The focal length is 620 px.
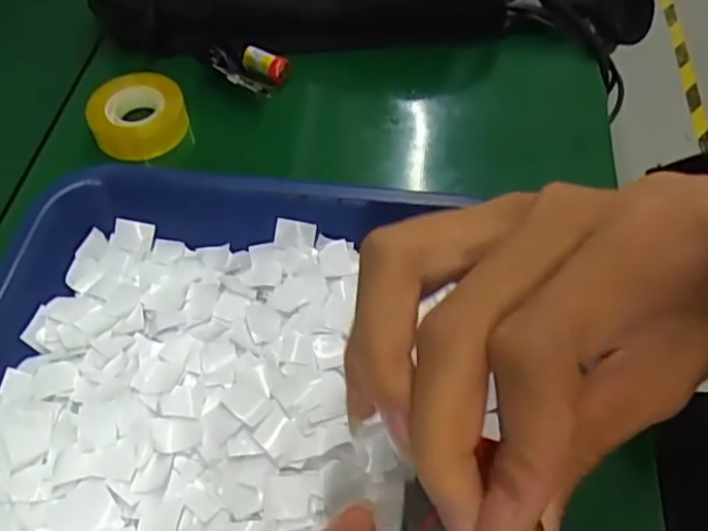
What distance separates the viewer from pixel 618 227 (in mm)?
143

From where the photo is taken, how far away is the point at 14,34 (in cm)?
49.4

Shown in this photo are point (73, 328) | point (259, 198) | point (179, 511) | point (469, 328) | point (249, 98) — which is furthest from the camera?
point (249, 98)

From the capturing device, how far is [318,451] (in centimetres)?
24.2

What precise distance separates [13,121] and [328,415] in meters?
0.420

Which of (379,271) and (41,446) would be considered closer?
(379,271)

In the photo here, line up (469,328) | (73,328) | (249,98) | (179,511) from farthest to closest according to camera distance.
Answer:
(249,98) → (73,328) → (179,511) → (469,328)

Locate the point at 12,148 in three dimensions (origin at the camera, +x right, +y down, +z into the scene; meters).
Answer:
(-0.286, -0.098, 0.506)

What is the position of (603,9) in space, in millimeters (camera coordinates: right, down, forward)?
(182, -186, 461)

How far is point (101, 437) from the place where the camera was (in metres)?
0.243

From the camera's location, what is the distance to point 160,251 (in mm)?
318

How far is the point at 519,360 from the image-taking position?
0.430 ft

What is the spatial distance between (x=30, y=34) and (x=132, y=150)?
0.216 m

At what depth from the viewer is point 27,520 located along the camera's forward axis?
0.226 m

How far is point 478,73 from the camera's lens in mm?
446

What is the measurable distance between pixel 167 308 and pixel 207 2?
0.225 metres

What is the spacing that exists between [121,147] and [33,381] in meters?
0.157

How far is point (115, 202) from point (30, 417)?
0.384 ft

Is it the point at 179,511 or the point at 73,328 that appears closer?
the point at 179,511

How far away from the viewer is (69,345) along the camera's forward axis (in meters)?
0.278

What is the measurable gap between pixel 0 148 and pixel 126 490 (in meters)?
0.393

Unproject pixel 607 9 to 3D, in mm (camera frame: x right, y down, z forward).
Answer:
(185, -186, 461)

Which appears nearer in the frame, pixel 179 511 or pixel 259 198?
pixel 179 511
